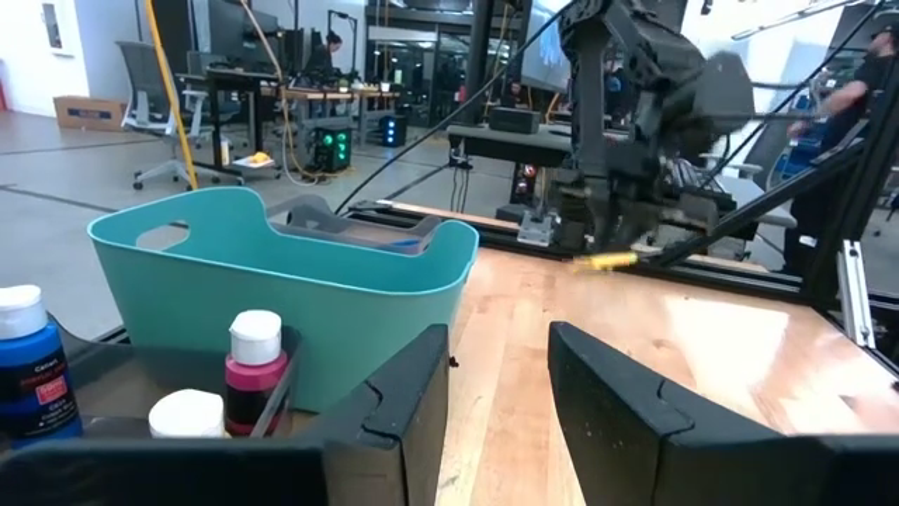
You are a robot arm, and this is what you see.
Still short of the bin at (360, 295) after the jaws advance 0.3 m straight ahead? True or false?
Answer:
false
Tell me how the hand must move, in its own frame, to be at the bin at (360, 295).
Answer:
0.067 m to the left, 0.060 m down, 0.155 m forward
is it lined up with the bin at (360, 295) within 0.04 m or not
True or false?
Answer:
false
